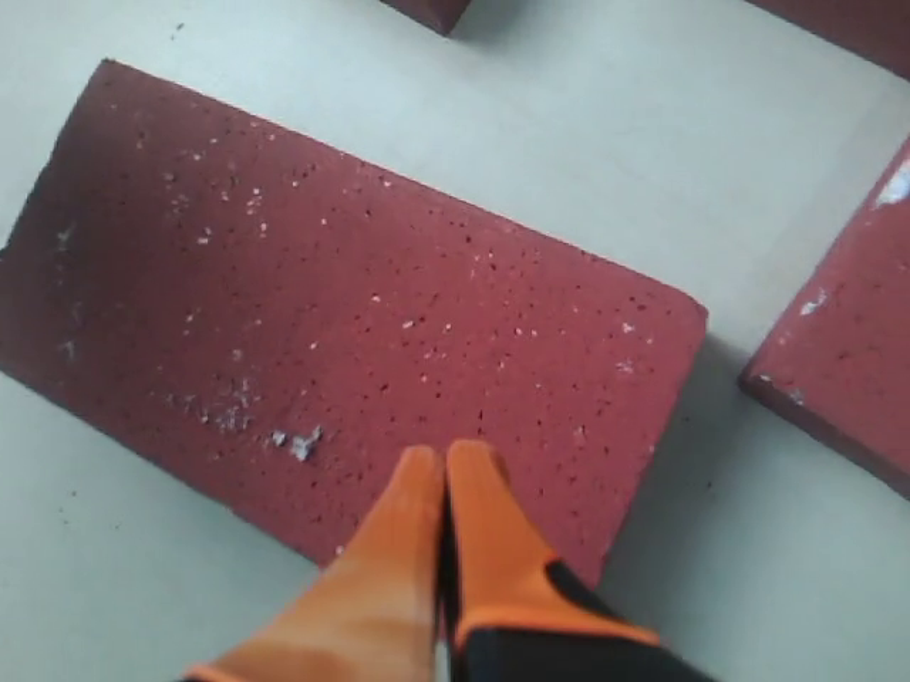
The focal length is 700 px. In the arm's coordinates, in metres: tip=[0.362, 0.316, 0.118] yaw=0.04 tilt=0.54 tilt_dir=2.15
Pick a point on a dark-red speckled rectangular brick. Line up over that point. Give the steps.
Dark-red speckled rectangular brick: pixel (225, 287)
Spot straight below the gripper: (532, 451)
Gap right in the image ≈ -0.102 m
Gap up in the image ≈ 0.049 m
Image right, in the arm's axes = (cos(yaw), sin(yaw)) = (cos(0.04), sin(0.04)) = (0.999, 0.040)
Image up, in the arm's axes = (-sin(yaw), cos(yaw)) = (-0.040, 0.999)
Move = gap right × image right + gap up × image up = -0.102 × (0.999, 0.040) + 0.049 × (-0.040, 0.999) = (-0.104, 0.045) m
Target = tip + move = (0.362, 0.316) + (-0.104, 0.045) = (0.258, 0.361) m
Distance to move = √((-0.104)² + 0.045²) = 0.113 m
Lined up to begin with (within 0.02 m)? 0.113 ≥ 0.02, so no
